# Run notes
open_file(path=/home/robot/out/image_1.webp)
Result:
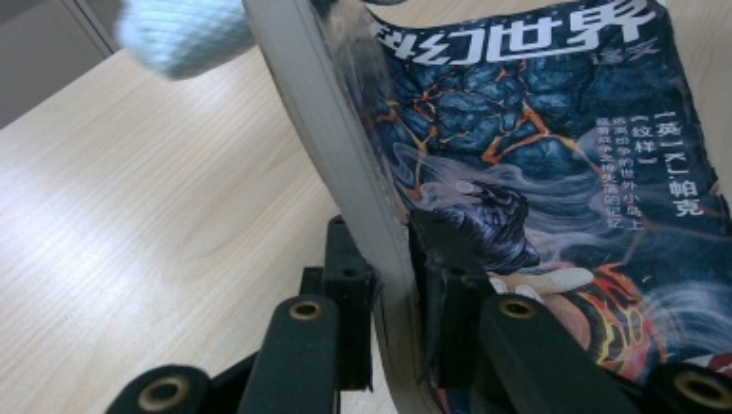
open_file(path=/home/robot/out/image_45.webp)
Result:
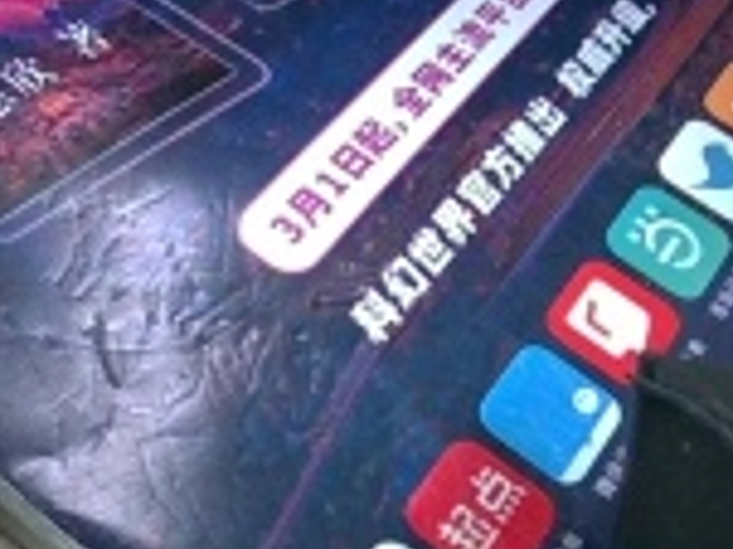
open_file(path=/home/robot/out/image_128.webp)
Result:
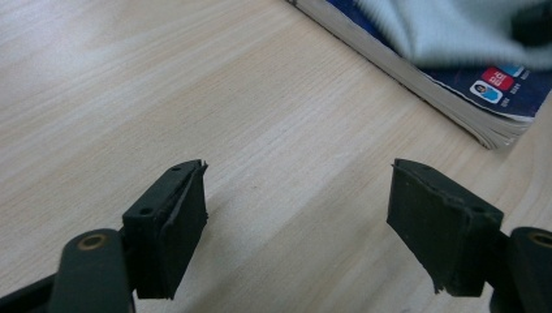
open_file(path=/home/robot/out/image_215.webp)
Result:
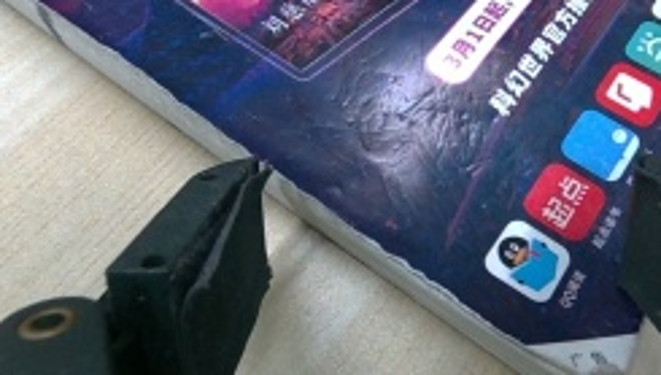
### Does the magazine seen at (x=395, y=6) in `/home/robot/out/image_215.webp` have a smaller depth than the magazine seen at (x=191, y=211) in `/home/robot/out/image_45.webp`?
No.

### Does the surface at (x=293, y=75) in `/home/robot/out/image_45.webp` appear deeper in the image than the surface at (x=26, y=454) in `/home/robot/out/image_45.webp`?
Yes.

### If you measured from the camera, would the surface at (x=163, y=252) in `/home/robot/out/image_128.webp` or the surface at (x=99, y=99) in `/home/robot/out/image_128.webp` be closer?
The surface at (x=163, y=252) in `/home/robot/out/image_128.webp`.

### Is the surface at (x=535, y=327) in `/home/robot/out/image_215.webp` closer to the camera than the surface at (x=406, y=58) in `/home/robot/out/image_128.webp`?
Yes.

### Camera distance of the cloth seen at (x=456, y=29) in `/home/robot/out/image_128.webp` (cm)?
About 15.1 cm.

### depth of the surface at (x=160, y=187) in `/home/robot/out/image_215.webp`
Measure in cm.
About 12.6 cm.

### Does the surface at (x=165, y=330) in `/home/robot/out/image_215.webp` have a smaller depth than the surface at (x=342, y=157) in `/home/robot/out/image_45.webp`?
Yes.

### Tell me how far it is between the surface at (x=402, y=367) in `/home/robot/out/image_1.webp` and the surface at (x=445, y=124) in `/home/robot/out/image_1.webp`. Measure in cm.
About 8.4 cm.

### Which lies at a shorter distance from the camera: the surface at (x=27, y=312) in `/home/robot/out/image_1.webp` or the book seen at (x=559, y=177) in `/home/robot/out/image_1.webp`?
The book seen at (x=559, y=177) in `/home/robot/out/image_1.webp`.

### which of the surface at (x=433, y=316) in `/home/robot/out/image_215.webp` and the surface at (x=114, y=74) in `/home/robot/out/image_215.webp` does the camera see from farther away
The surface at (x=114, y=74) in `/home/robot/out/image_215.webp`.

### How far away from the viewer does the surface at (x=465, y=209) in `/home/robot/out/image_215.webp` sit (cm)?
About 10.6 cm.

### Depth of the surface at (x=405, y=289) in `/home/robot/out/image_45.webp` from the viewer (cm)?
About 10.4 cm.

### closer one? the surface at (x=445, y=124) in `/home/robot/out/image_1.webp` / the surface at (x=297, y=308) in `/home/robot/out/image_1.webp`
The surface at (x=297, y=308) in `/home/robot/out/image_1.webp`.

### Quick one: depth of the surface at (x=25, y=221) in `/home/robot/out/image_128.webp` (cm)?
About 10.7 cm.

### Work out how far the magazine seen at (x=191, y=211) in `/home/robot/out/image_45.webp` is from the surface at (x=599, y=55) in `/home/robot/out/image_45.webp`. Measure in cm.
About 5.7 cm.

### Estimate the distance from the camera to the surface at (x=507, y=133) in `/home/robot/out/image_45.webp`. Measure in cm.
About 12.0 cm.

